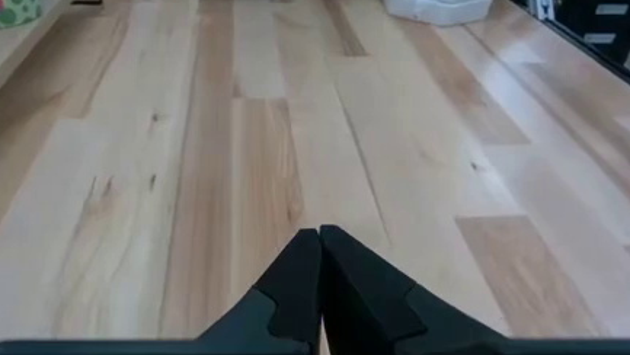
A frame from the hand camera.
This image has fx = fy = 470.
The spot at (565, 40) sits 21.1in from the camera.
From where the picture was taken, the spot at (282, 306) is about 2.7in away.
Between the spot at (258, 297) and the spot at (453, 349), the object deeper in the scene is the spot at (258, 297).
The spot at (428, 106) appears at a camera distance of 15.5in.
